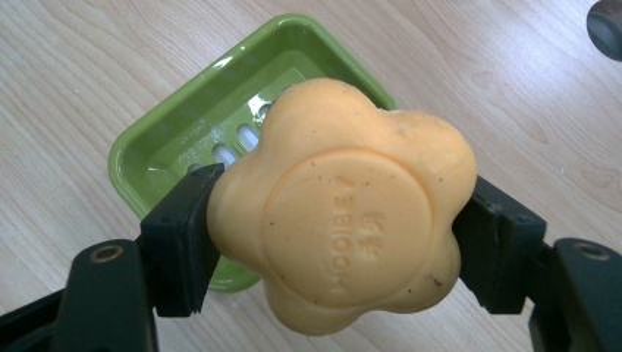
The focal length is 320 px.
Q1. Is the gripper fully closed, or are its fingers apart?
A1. Its fingers are apart, with an object held between them.

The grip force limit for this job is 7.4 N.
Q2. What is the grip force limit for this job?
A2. The grip force limit is 7.4 N.

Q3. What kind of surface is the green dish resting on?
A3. A light wood-grain surface.

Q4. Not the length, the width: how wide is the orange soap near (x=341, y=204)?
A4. 6.0 centimetres

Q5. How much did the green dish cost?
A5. Can't tell from the photo.

